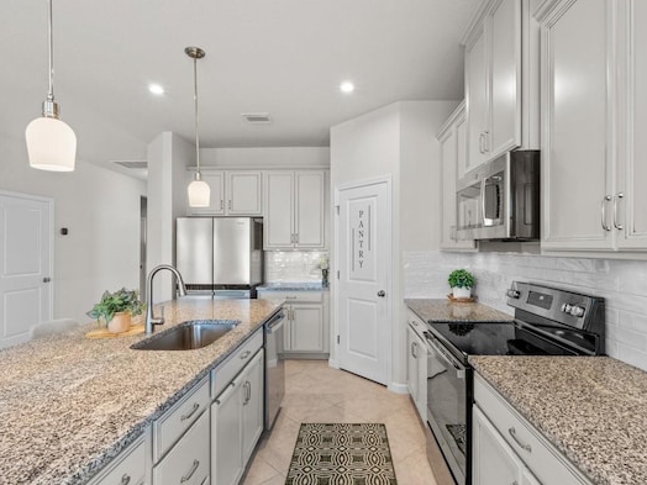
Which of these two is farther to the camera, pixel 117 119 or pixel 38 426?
pixel 117 119

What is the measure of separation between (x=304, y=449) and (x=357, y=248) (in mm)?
1957

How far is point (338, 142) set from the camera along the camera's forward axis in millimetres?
4039

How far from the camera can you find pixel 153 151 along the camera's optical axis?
15.0 ft

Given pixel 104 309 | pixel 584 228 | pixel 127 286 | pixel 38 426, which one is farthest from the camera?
pixel 127 286

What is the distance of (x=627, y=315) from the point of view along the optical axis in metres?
1.40

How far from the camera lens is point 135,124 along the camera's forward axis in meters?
4.13

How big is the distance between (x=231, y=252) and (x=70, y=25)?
2.52 m

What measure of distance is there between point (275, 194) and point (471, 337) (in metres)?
3.29

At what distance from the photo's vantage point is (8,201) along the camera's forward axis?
4.56m

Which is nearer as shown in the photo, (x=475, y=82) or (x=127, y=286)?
(x=475, y=82)

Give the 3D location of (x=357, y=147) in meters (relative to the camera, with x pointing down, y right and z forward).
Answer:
(-1.00, 0.36, 3.84)

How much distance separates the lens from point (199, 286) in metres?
4.35

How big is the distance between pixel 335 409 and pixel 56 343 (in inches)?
81.3

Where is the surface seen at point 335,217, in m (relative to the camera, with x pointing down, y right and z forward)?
(-0.27, 0.14, 4.04)

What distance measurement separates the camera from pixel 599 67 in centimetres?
116

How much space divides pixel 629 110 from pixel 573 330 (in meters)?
1.01

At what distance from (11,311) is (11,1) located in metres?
3.89

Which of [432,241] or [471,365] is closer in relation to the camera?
[471,365]

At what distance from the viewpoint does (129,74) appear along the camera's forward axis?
9.83 feet

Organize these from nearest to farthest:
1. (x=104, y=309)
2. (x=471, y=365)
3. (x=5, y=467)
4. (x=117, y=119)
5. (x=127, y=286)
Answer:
(x=5, y=467) → (x=471, y=365) → (x=104, y=309) → (x=117, y=119) → (x=127, y=286)

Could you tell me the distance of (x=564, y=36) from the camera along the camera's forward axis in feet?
4.44

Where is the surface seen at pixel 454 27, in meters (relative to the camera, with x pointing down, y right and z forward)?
(-1.35, 0.83, 2.27)
